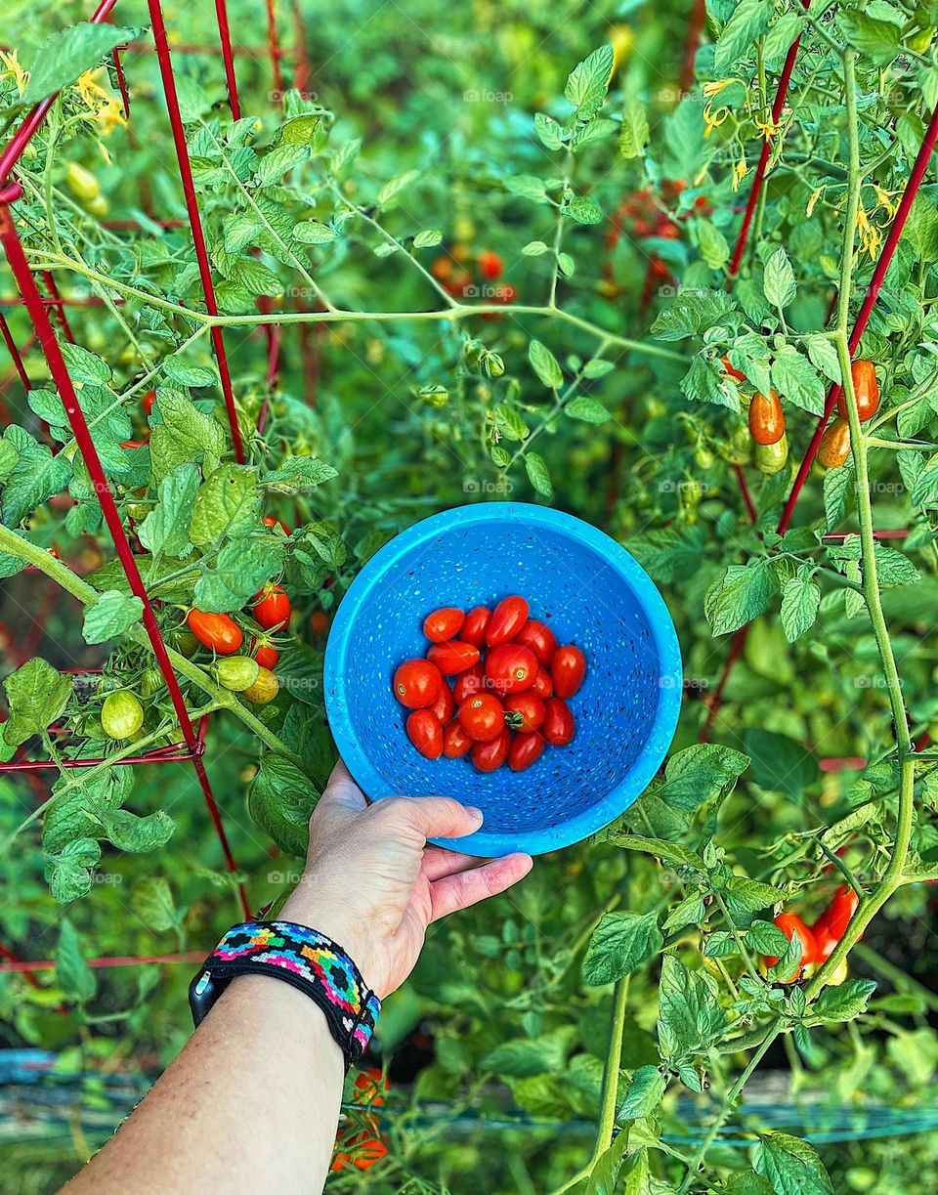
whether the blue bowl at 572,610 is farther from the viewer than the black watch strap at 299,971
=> yes
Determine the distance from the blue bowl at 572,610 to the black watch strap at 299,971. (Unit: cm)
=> 23.4 cm
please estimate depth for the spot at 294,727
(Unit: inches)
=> 24.5 in
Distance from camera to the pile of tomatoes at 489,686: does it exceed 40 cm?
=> yes
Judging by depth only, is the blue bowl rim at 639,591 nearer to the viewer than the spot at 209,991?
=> no
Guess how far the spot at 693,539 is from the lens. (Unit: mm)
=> 682 mm
